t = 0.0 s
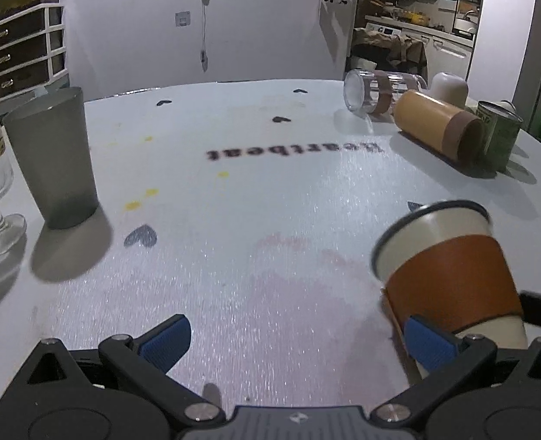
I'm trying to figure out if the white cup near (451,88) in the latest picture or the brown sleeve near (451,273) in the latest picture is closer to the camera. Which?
brown sleeve
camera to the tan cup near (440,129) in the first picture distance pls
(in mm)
363
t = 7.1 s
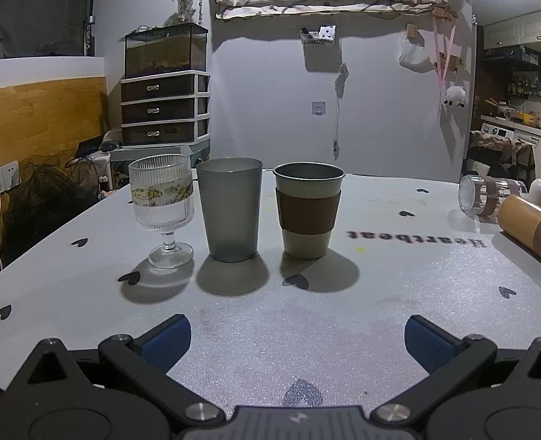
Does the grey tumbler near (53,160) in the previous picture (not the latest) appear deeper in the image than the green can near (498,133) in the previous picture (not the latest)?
No.
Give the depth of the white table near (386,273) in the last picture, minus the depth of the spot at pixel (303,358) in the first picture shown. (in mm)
183
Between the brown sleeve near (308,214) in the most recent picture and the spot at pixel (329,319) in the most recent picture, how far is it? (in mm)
123
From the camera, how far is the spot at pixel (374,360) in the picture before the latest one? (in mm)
169
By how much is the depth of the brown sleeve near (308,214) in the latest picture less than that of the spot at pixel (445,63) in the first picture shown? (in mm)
1521
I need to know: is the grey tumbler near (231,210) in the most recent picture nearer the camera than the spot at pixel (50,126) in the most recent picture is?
Yes.
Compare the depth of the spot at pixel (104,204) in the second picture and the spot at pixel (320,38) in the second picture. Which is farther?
spot at pixel (320,38) in the second picture
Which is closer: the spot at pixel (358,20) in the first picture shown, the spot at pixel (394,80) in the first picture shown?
spot at pixel (394,80) in the first picture shown
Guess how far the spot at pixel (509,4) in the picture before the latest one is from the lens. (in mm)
1168
